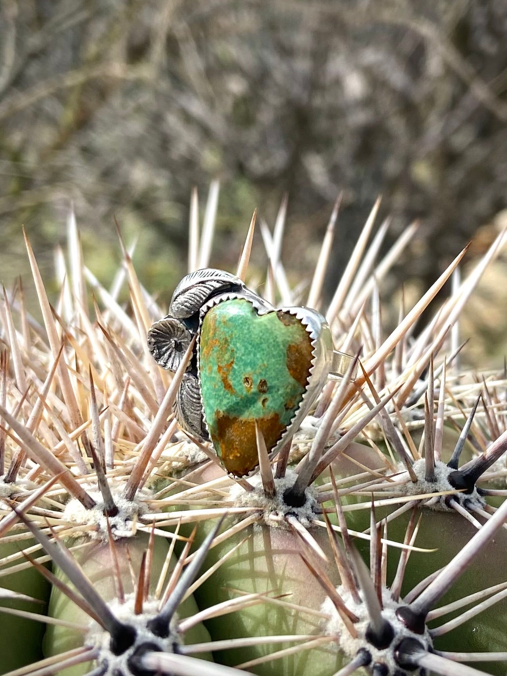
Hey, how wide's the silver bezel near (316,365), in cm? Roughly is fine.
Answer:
about 2 cm
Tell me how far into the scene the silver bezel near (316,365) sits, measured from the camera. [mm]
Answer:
about 127 mm
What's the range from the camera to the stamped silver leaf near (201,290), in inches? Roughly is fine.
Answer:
about 6 in
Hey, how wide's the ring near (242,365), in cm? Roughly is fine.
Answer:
about 3 cm
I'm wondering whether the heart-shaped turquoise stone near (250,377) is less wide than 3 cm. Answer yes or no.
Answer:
yes
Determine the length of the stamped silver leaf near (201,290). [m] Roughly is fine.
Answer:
about 0.01 m
